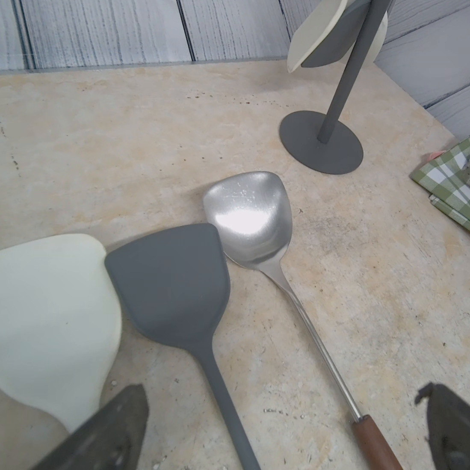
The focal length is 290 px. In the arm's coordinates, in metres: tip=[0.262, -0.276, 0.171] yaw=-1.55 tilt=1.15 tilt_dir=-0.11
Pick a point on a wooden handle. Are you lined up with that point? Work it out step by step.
Wooden handle: at (368, 431)
Where the gripper would land if lowered vertically: (220, 437)
Gap right in the image ≈ 0.115 m
Gap up in the image ≈ 0.005 m
Image right, in the arm's axes = (cos(yaw), sin(yaw)) = (cos(-1.55), sin(-1.55)) = (0.021, -1.000)
Image up, in the arm's axes = (-sin(yaw), cos(yaw)) = (1.000, 0.021)
Move = gap right · image right + gap up · image up = 0.115 · (0.021, -1.000) + 0.005 · (1.000, 0.021) = (0.007, -0.115) m
Target = tip + move = (0.262, -0.276) + (0.007, -0.115) = (0.269, -0.391) m
Distance to move = √(0.007² + (-0.115)²) = 0.115 m
Lined up (within 0.02 m)? 0.115 ≥ 0.02, so no
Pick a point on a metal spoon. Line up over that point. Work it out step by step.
Metal spoon: at (248, 210)
Where the gripper would land if lowered vertically: (220, 437)
Gap right in the image ≈ 0.004 m
Gap up in the image ≈ 0.178 m
Image right, in the arm's axes = (cos(yaw), sin(yaw)) = (cos(-1.55), sin(-1.55)) = (0.021, -1.000)
Image up, in the arm's axes = (-sin(yaw), cos(yaw)) = (1.000, 0.021)
Move = gap right · image right + gap up · image up = 0.004 · (0.021, -1.000) + 0.178 · (1.000, 0.021) = (0.178, 0.000) m
Target = tip + move = (0.262, -0.276) + (0.178, 0.000) = (0.440, -0.276) m
Distance to move = √(0.178² + 0.000²) = 0.178 m
Lined up before moving (within 0.02 m)? 0.178 ≥ 0.02, so no
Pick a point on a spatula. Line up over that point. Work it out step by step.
Spatula: at (34, 301)
Where the gripper would land if lowered vertically: (220, 437)
Gap right in the image ≈ -0.140 m
Gap up in the image ≈ 0.068 m
Image right, in the arm's axes = (cos(yaw), sin(yaw)) = (cos(-1.55), sin(-1.55)) = (0.021, -1.000)
Image up, in the arm's axes = (-sin(yaw), cos(yaw)) = (1.000, 0.021)
Move = gap right · image right + gap up · image up = -0.140 · (0.021, -1.000) + 0.068 · (1.000, 0.021) = (0.065, 0.141) m
Target = tip + move = (0.262, -0.276) + (0.065, 0.141) = (0.327, -0.135) m
Distance to move = √(0.065² + 0.141²) = 0.155 m
Lined up before moving (within 0.02 m)? 0.155 ≥ 0.02, so no
